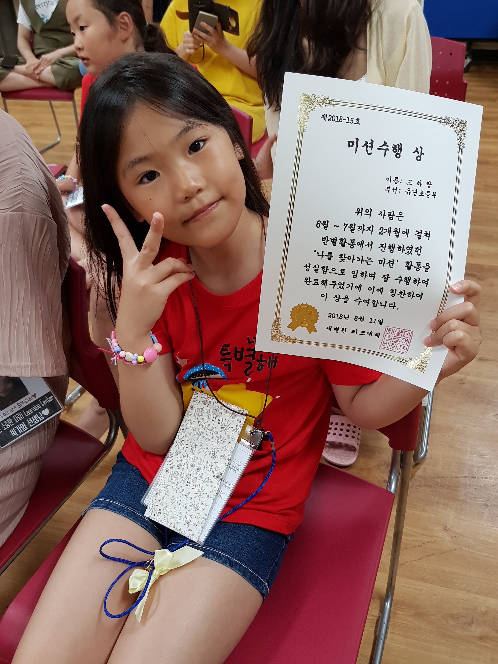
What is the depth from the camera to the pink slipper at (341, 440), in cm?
155.1
